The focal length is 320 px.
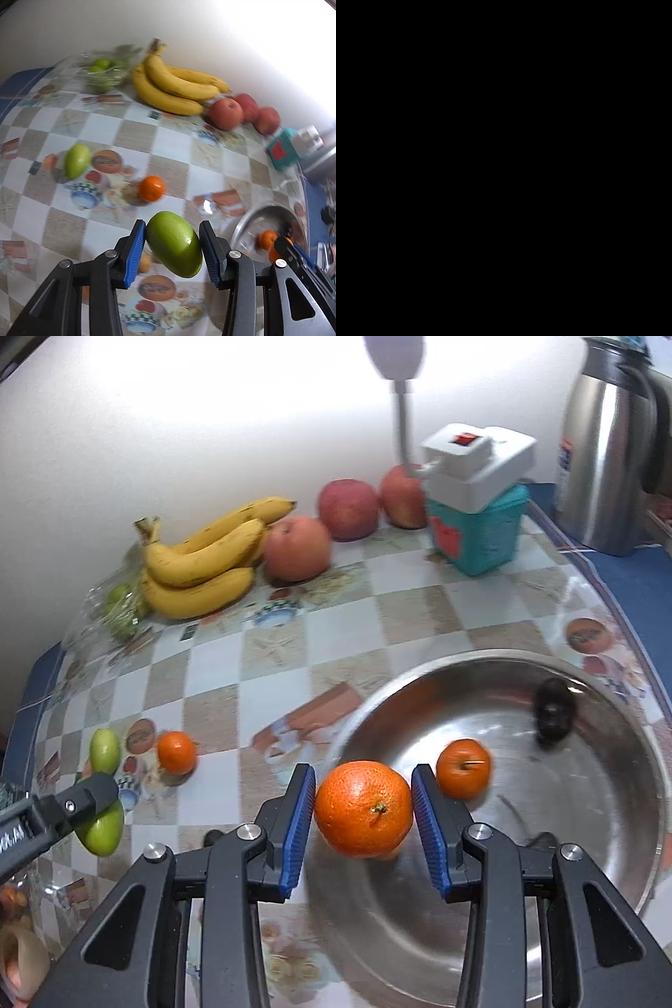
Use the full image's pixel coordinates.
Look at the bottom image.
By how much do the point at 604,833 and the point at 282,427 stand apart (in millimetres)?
513

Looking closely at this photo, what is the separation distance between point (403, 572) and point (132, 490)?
40.8 cm

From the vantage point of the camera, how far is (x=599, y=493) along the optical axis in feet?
0.712

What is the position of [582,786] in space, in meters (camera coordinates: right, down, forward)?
(0.167, 0.076, 0.156)

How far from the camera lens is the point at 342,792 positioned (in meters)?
0.105

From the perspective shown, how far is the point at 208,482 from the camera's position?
1.154 ft

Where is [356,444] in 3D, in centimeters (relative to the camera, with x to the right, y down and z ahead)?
(1.9, -29.2, 32.9)

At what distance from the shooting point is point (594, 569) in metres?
0.244

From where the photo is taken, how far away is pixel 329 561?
1.072 feet

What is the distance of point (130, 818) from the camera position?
0.784 ft

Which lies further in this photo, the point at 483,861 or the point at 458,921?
the point at 458,921

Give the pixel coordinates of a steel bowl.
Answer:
[620,802]

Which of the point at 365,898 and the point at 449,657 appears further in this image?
the point at 449,657

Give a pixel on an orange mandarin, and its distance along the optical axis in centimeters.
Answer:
(362, 806), 10.1 centimeters

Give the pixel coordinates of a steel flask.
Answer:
[607, 444]

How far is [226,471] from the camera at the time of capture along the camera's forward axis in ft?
1.129

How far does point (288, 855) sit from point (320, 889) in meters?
0.109

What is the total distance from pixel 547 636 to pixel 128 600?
18.58 inches

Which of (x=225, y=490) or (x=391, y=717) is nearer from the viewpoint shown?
(x=391, y=717)

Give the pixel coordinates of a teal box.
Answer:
(475, 531)

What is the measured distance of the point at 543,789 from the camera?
0.166 m
